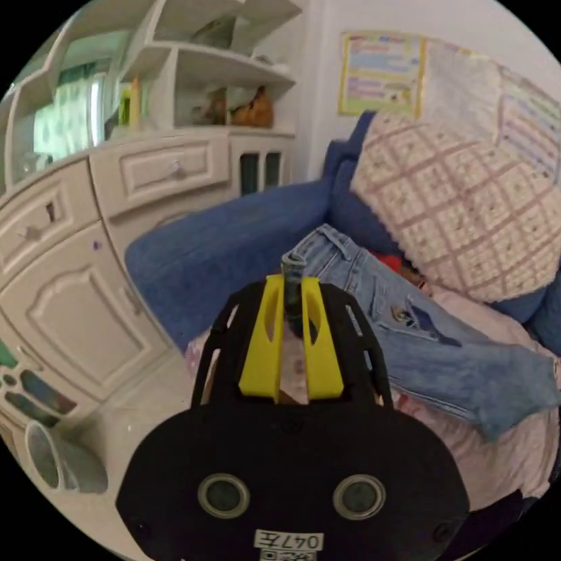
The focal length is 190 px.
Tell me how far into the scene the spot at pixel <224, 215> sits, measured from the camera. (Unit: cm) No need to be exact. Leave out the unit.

42

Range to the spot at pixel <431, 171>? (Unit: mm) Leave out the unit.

432

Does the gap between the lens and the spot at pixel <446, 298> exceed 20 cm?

Yes

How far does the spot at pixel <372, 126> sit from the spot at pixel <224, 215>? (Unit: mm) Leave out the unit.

615

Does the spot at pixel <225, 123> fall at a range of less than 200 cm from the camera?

Yes

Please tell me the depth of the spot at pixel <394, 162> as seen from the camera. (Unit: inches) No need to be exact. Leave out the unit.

19

